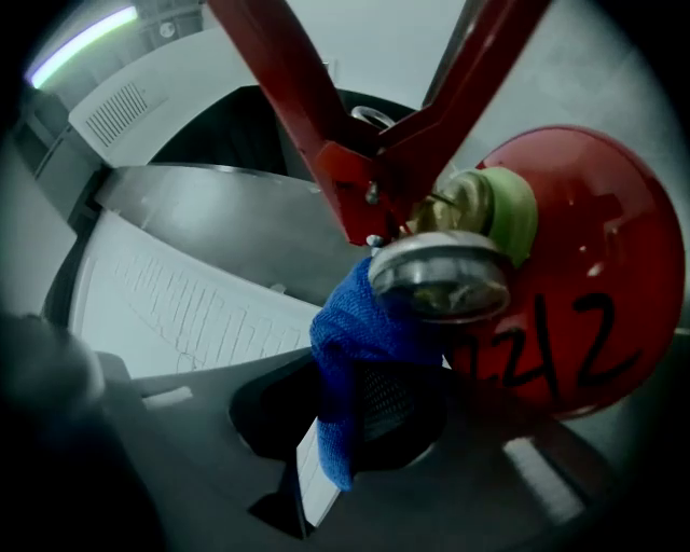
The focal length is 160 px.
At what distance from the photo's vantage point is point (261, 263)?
17.69 inches

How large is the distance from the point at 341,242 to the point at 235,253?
33.0 centimetres

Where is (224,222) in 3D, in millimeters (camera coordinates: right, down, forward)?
(-402, -161, 469)

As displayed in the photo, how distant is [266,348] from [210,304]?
32.8 cm

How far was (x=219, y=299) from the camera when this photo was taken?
2.028 ft

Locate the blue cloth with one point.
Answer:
[356, 335]

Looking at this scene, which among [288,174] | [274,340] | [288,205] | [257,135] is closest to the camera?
[288,205]

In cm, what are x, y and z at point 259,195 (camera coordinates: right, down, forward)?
(-29.8, -26.3, 50.8)

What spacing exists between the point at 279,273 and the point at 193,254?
1.063 ft

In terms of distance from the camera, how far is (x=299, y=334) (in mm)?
628

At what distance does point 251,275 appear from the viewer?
438 millimetres

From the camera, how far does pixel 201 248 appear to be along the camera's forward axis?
17.22 inches

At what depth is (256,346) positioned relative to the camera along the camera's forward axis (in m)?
0.594

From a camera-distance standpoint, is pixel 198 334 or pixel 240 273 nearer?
pixel 240 273

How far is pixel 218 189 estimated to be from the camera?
50.2 centimetres

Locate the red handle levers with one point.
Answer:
[322, 118]

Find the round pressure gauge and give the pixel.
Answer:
[440, 283]

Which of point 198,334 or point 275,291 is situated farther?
point 198,334

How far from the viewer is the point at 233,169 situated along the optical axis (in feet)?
1.846

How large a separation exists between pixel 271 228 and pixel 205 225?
25.6 cm
